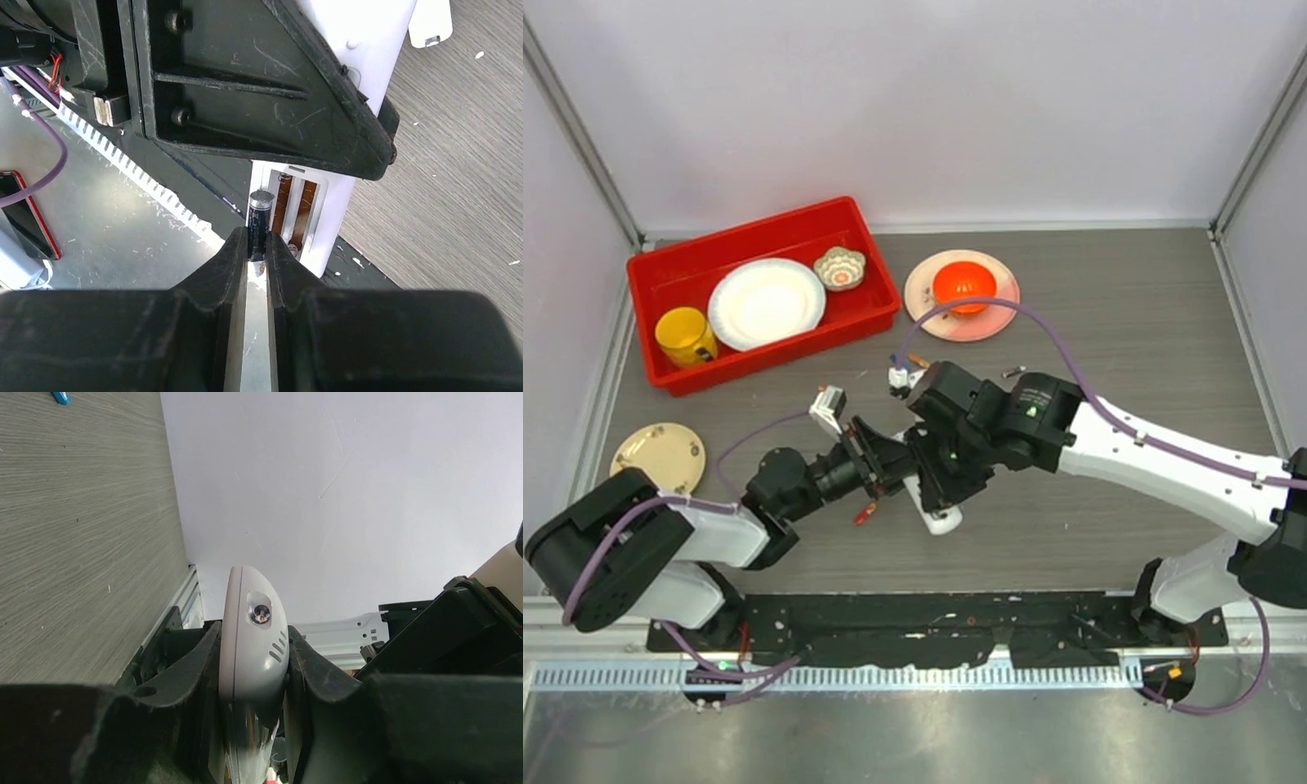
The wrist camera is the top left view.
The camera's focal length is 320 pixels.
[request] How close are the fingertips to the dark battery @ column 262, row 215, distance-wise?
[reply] 17 millimeters.
